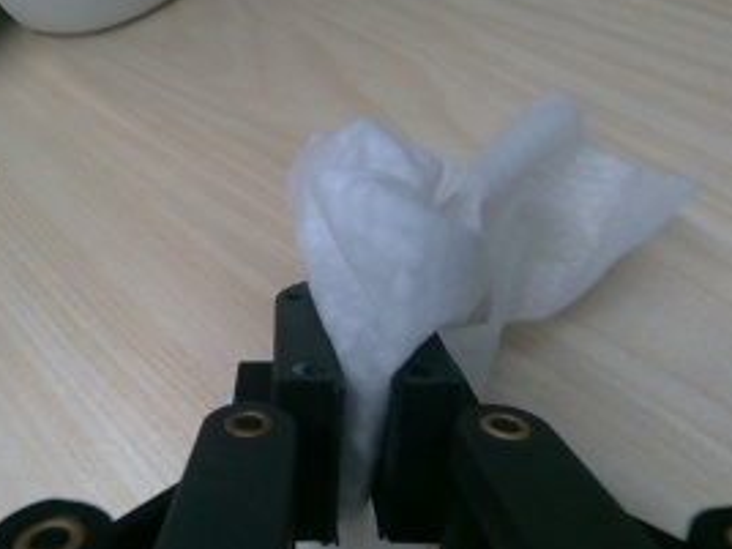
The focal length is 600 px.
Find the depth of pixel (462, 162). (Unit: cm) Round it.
The camera is 15 cm from pixel (462, 162).

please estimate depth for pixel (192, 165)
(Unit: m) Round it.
The depth is 0.16 m.

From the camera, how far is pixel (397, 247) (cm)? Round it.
About 9 cm.

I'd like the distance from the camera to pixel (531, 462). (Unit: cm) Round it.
That's 7 cm.

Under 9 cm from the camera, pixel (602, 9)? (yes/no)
No.

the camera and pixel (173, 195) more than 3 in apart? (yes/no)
Yes.

